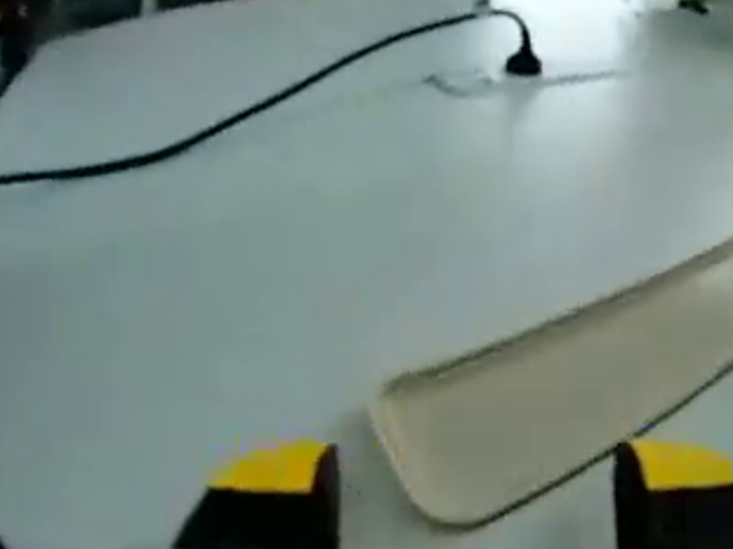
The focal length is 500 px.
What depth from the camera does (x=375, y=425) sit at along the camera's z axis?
0.152 meters

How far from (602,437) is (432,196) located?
15.3 centimetres

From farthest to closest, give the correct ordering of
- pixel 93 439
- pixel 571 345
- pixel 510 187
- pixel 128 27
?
pixel 128 27
pixel 510 187
pixel 571 345
pixel 93 439

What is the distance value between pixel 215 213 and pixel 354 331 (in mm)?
110

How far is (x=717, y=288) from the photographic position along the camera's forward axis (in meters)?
0.190

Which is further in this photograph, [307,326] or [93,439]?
[307,326]

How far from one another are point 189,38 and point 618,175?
1.748 ft

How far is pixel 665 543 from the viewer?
6.4cm

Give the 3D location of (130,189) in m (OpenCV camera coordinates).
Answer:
(-0.146, -0.046, 0.273)

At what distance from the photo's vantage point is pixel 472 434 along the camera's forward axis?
150mm

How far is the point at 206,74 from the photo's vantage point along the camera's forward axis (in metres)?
0.430

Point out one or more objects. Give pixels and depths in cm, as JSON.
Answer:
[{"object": "white tabletop", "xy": [208, 260], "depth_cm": 22.1}, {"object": "empty lid", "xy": [597, 373], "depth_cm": 16.3}]

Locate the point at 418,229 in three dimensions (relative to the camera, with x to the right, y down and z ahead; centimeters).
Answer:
(2.5, -2.1, 23.5)

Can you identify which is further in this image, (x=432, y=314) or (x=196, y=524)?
(x=432, y=314)

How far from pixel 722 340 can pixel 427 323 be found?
0.411 ft

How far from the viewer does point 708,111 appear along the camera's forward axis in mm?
364

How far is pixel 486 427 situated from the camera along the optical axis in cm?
15.1

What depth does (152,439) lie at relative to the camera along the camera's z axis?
0.152m
